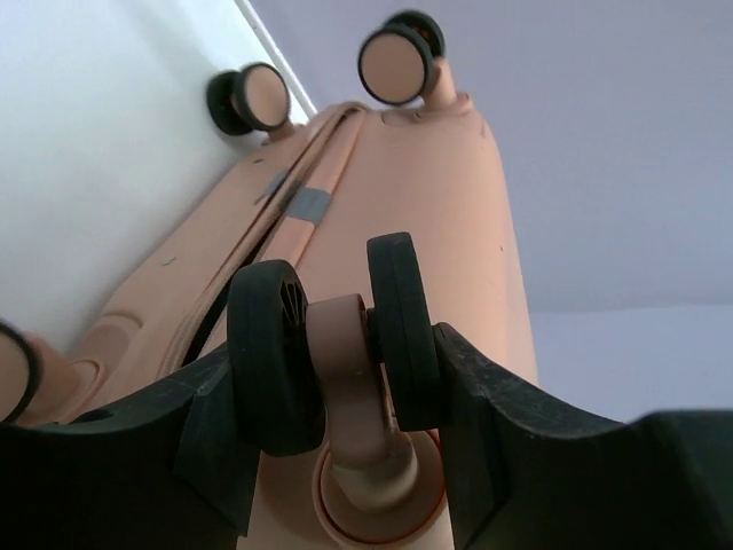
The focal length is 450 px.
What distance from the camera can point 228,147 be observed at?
14.94 inches

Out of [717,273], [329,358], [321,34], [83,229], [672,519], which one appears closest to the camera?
[672,519]

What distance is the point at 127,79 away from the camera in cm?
29.3

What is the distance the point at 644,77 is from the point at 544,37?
0.123 m

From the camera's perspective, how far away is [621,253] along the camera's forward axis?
29.75 inches

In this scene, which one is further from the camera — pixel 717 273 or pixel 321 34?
pixel 717 273

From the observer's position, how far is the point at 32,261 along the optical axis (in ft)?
0.762

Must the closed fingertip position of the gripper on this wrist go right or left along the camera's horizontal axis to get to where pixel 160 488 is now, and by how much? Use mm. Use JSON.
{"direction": "left", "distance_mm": 26}

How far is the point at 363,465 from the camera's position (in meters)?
0.118

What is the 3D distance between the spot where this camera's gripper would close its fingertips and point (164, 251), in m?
0.181

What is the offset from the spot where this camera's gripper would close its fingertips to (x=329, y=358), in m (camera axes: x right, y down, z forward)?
(-0.004, 0.004, -0.034)

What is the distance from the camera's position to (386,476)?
120mm

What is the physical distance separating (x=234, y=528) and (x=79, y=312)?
202 mm

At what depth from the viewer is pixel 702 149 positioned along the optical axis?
543 mm

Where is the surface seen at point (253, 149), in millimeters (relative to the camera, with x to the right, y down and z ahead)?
(-101, -115, 400)

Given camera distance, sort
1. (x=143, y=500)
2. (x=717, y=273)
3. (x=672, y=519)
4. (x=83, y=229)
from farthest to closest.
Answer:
1. (x=717, y=273)
2. (x=83, y=229)
3. (x=143, y=500)
4. (x=672, y=519)

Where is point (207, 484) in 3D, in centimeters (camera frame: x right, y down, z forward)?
(-3.2, 4.1, 8.8)

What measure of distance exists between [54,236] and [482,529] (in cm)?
26.1

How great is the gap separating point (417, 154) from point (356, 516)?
21.7cm

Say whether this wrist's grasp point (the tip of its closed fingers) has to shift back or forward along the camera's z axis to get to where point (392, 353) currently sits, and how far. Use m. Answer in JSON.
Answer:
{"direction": "back", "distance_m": 0.042}

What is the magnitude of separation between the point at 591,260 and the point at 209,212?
69.8 centimetres

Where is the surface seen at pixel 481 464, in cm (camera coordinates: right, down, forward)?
(2.1, 3.4, 8.1)

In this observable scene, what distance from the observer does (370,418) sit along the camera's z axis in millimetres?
119

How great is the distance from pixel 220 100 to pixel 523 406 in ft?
1.177

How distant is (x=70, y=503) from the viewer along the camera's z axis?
5.3cm

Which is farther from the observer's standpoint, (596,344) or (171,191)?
(596,344)

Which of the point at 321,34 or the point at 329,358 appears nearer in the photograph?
the point at 329,358
